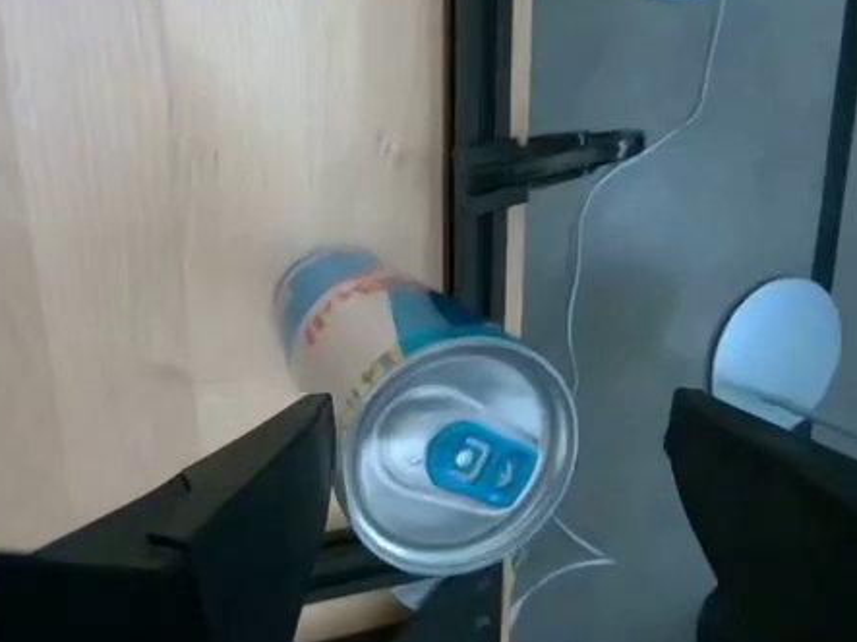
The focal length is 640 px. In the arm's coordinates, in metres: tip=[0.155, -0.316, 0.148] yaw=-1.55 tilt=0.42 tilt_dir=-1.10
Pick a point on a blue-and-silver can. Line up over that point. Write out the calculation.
Blue-and-silver can: pixel (449, 397)
Spot straight below the gripper: (430, 392)
Offset right in the picture ≈ 0.004 m
Offset up in the picture ≈ -0.002 m
Picture right, in the arm's axes = (cos(yaw), sin(yaw)) = (cos(-1.55), sin(-1.55)) = (0.021, -1.000)
Picture up, in the arm's axes = (-sin(yaw), cos(yaw)) = (1.000, 0.021)
Move = offset right × picture right + offset up × picture up = 0.004 × (0.021, -1.000) + (-0.002) × (1.000, 0.021) = (-0.002, -0.004) m
New position = tip + move = (0.155, -0.316) + (-0.002, -0.004) = (0.153, -0.320) m
Distance to move = √((-0.002)² + (-0.004)²) = 0.004 m
Lined up already (within 0.02 m)? 0.004 < 0.02, so yes
